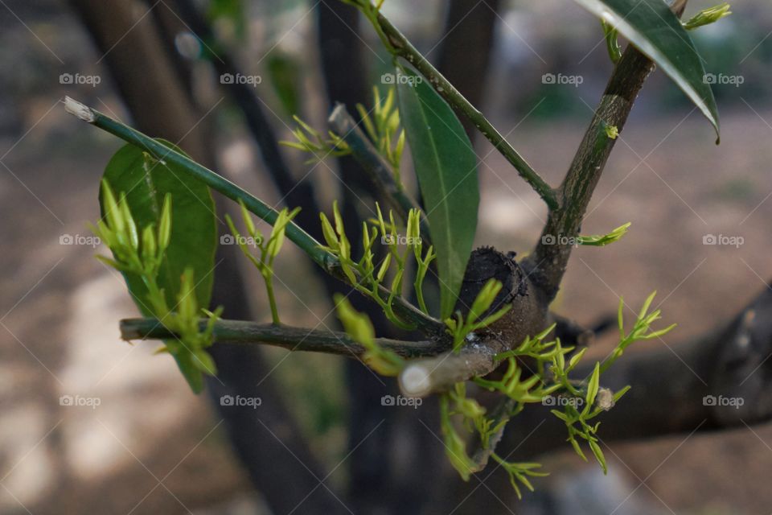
Prompt: What's your best estimate of how long the green leaf at [442, 180] is? I need it in cm.
Response: 6.3

Prompt: Okay, and how long is the cluster of new shoots at [539, 390]? I need it in cm.
Response: 7.0

Prompt: Next: the cluster of new shoots at [539, 390] or the dark green leaf at [184, 229], which is closer to the camera?
Response: cluster of new shoots

Prompt: Looking at the green stem at [282, 337], how wide is it? I need it in cm.
Response: 0.6

